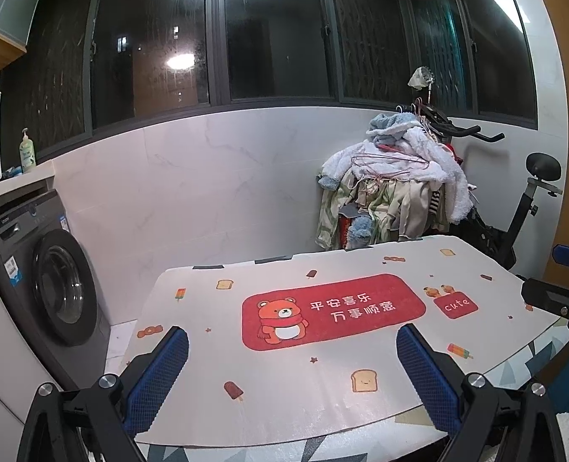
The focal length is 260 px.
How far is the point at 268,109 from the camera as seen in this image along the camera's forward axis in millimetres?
1205

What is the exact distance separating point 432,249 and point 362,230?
0.410 metres

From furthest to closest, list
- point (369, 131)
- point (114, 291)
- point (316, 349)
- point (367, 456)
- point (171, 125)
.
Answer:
point (369, 131), point (114, 291), point (171, 125), point (316, 349), point (367, 456)

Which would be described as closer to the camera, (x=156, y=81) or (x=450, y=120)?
(x=156, y=81)

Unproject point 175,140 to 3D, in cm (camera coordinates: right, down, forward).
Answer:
(-50.8, -43.1, 108.3)

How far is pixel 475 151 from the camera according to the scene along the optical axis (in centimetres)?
125.2

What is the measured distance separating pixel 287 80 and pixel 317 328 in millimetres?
1420

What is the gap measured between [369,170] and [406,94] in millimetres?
1144

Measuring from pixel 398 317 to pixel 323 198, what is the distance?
3.442ft

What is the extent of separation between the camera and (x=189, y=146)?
3.663 feet

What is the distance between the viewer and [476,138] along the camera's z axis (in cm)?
122.1

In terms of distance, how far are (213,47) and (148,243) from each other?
3.625ft

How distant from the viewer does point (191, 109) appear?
115.1 cm

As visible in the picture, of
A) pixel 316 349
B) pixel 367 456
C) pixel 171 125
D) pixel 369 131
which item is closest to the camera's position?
pixel 367 456

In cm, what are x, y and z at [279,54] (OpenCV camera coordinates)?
(-3.6, -106.4, 128.8)

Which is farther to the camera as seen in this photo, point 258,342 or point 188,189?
point 188,189

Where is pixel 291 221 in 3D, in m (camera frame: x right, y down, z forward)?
(0.037, -0.051, 1.442)

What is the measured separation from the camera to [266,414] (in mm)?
294

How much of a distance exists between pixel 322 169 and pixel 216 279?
0.971 m

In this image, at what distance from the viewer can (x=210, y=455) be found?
0.229 metres

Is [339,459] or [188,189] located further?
[188,189]

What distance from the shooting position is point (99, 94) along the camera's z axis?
3.200 ft

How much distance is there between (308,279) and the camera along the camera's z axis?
0.625 metres
